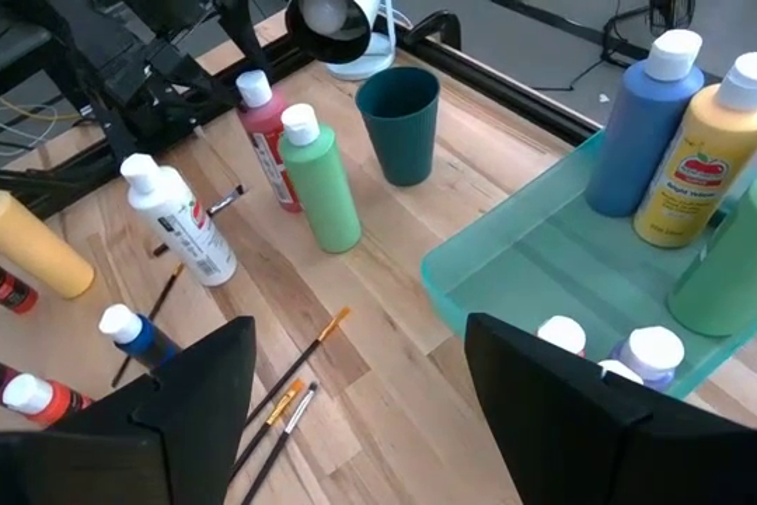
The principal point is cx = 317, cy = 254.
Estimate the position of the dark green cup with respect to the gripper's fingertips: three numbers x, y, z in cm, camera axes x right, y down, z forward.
6.4, -18.0, 37.0
